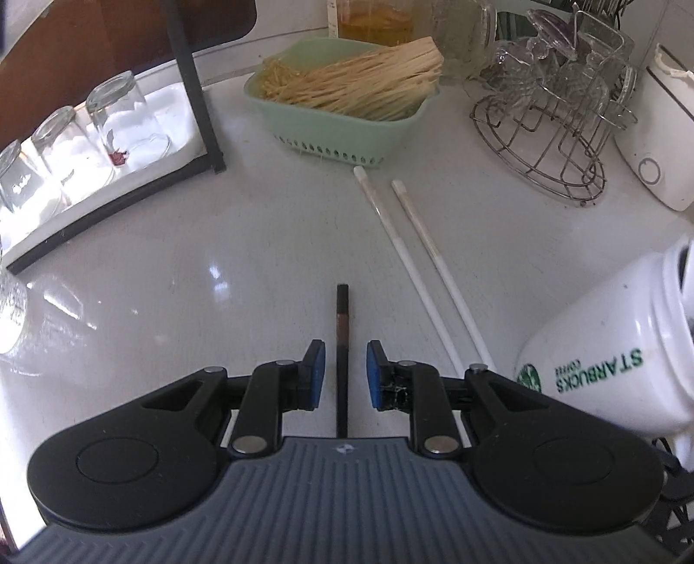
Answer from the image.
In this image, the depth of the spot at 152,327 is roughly 18.5cm.
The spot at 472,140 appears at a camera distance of 27.8cm.
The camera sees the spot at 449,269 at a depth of 21.2cm.
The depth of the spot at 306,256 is 21.3cm.
